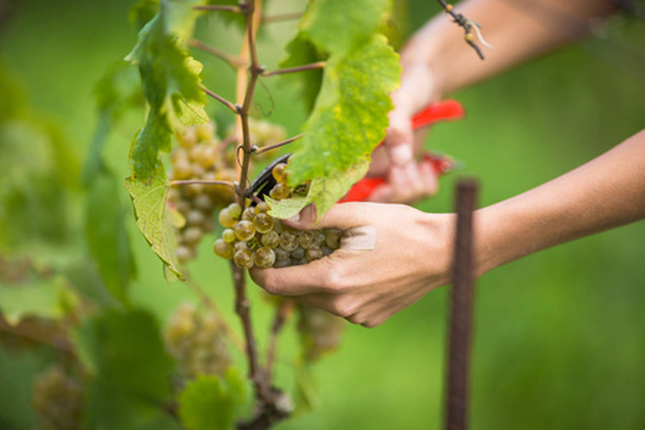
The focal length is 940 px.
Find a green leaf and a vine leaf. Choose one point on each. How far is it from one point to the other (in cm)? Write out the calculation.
Green leaf: at (347, 112), depth: about 64.1 cm
Vine leaf: at (154, 214), depth: about 69.3 cm
Gap in the image plane: about 15.8 cm
Depth gap = 69.3 - 64.1 = 5.2 cm
Total distance = sqrt(gap in the image plane^2 + depth gap^2) = sqrt(15.8^2 + 5.2^2) = 16.6 cm
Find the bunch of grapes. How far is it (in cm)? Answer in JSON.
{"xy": [198, 195], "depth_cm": 83.4}
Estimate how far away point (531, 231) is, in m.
0.71
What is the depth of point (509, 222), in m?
0.70
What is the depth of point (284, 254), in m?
0.71
